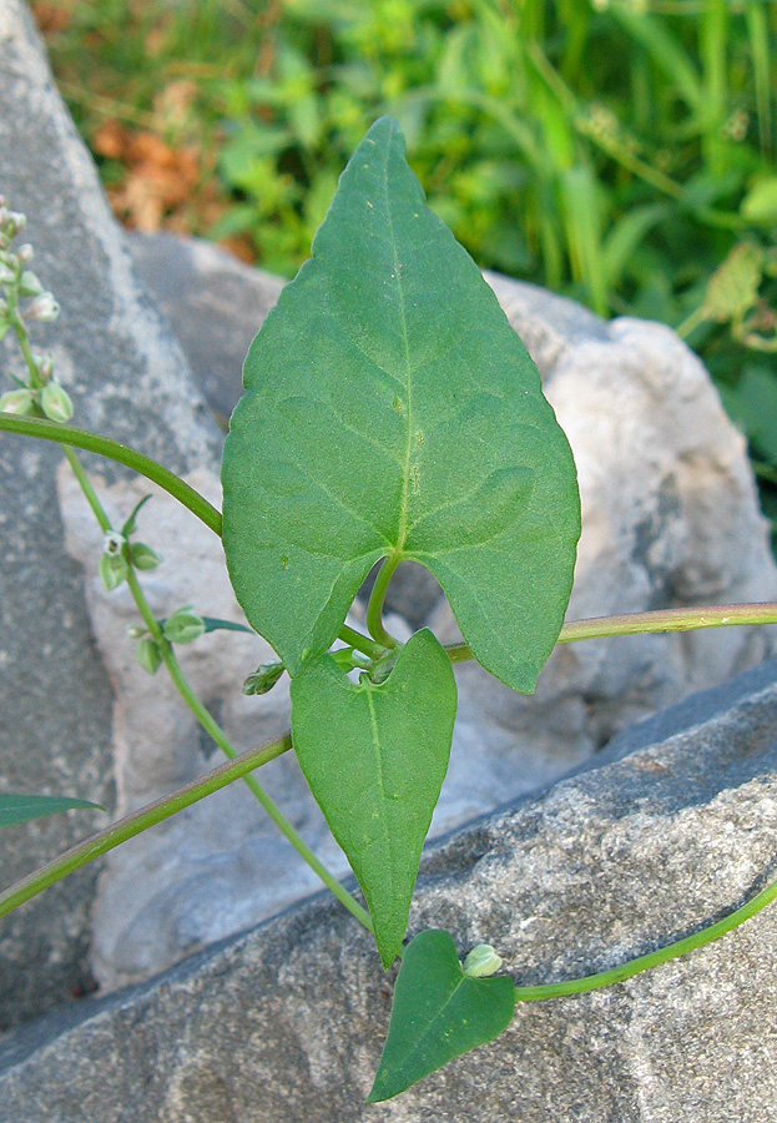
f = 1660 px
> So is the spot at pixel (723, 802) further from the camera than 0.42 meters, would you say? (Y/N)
N
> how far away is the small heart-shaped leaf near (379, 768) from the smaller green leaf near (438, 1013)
approximately 0.029 meters
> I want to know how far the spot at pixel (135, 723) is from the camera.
approximately 0.272 meters
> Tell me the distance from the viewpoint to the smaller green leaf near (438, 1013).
approximately 0.184 meters
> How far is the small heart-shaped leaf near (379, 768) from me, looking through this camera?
approximately 0.178 meters
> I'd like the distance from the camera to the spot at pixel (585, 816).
approximately 0.203 meters
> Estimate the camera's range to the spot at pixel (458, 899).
approximately 0.204 meters
